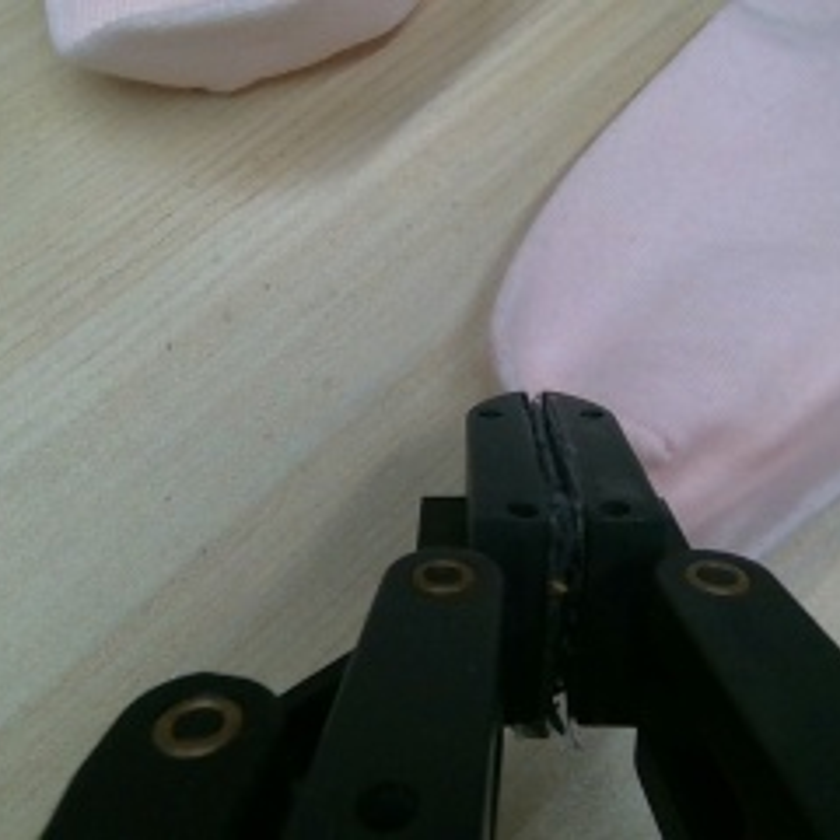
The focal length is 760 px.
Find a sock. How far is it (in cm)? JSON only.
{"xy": [215, 43], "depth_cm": 11.4}
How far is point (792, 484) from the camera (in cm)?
12.1
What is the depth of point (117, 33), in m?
0.11
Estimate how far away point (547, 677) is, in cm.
7.8
